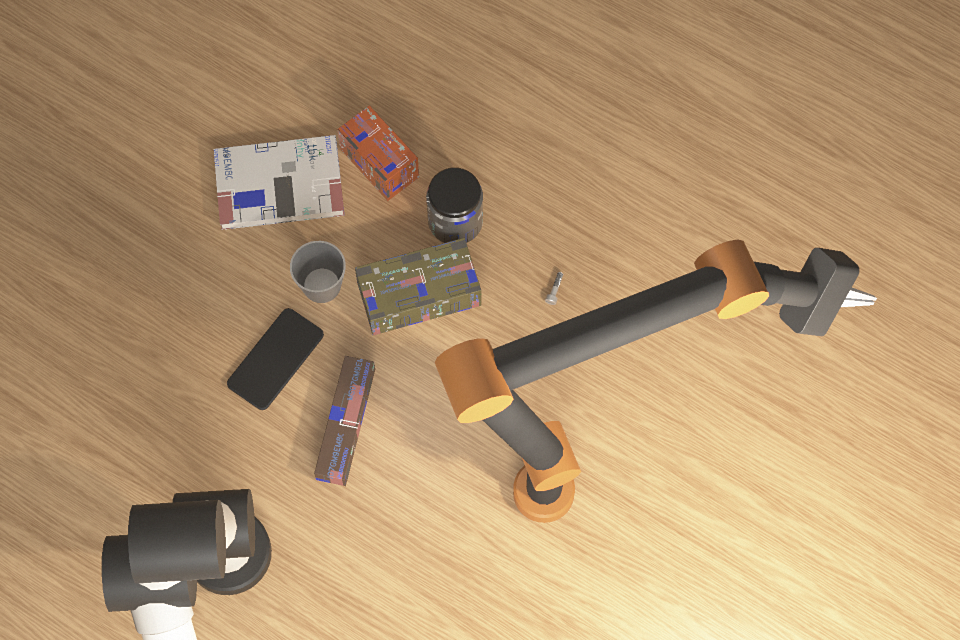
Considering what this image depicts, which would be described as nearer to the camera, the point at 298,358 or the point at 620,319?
the point at 620,319

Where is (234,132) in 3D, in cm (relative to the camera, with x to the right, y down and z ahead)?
(-40.2, -30.7, 300.6)

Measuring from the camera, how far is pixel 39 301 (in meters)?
2.900

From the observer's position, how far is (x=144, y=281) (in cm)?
291.2

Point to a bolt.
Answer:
(552, 295)

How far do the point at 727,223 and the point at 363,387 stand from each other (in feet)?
2.120

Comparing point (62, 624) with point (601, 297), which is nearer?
point (62, 624)

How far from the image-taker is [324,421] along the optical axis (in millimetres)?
2827

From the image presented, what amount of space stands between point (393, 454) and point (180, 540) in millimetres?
654

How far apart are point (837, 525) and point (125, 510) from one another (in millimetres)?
1076

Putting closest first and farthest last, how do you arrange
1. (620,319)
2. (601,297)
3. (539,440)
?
(620,319) → (539,440) → (601,297)

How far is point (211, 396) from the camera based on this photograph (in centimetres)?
284.2

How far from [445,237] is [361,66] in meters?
0.355

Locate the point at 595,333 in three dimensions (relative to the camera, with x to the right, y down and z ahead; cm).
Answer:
(14.0, 1.6, 222.2)

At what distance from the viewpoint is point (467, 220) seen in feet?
9.349

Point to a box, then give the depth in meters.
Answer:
(345, 421), 2.788 meters

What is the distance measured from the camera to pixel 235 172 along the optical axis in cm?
295.8

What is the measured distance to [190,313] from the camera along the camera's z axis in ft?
9.488

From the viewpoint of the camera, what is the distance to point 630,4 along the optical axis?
3.092m
